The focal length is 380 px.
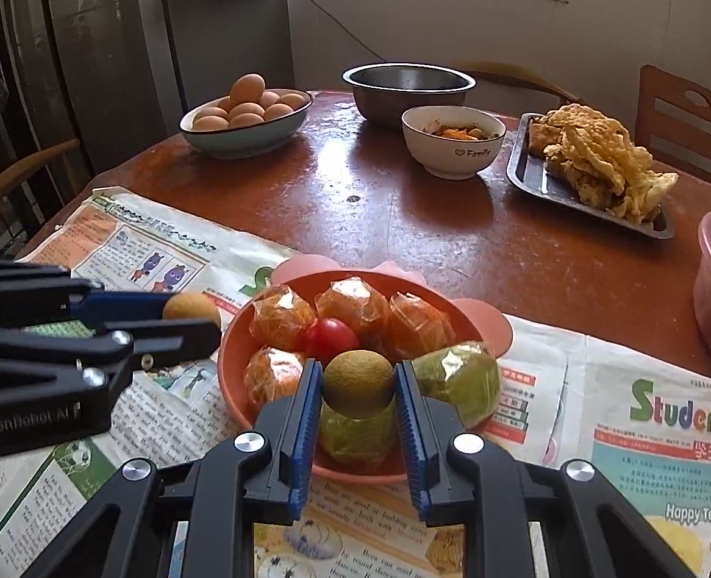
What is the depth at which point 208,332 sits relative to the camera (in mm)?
148

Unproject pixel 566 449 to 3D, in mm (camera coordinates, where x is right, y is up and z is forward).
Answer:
(121, -93, 175)

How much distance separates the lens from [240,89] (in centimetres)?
44.9

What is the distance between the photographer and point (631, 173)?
1.018 ft

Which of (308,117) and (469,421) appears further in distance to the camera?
(308,117)

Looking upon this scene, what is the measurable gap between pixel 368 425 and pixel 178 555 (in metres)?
0.111

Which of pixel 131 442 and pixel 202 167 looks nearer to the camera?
pixel 131 442

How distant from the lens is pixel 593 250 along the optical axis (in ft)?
0.987

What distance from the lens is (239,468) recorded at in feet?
0.218

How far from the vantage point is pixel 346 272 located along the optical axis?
0.820ft

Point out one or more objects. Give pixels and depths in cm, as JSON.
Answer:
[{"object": "orange bowl", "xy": [240, 345], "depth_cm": 21.7}, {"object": "brown-green round fruit", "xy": [359, 389], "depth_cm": 11.5}]

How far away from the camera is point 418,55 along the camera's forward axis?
1036 mm

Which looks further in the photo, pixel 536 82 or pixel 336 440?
pixel 536 82

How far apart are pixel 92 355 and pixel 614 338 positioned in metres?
0.309

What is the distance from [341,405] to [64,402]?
8.5 cm

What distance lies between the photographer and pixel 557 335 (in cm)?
23.3

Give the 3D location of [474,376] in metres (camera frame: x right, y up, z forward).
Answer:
(0.052, -0.039, 0.156)

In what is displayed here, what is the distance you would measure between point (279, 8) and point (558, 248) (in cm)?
118.0
